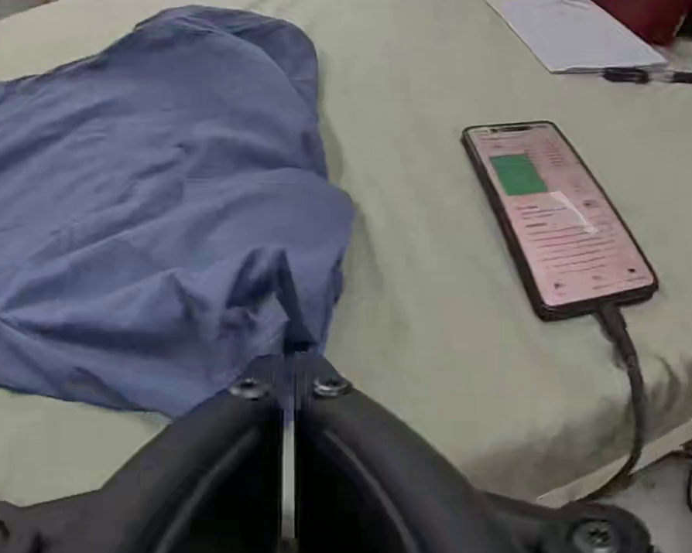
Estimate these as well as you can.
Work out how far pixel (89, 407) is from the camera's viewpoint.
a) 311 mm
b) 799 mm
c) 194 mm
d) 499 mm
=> c
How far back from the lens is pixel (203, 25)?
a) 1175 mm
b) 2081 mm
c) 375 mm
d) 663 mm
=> c
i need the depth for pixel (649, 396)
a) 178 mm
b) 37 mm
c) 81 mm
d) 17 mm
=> a
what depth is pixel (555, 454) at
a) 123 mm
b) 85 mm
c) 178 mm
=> c
